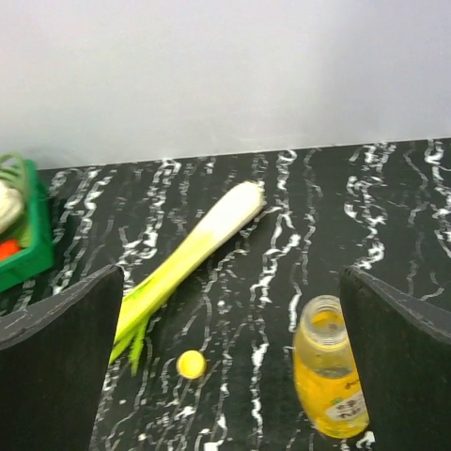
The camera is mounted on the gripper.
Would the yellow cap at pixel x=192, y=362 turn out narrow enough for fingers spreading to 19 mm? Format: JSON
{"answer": false}

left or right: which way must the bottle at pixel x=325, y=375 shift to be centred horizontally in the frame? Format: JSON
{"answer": "left"}

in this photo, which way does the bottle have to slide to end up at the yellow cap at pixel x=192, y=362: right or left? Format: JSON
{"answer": "left"}

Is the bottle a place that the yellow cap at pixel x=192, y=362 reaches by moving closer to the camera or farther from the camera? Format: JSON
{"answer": "closer"}

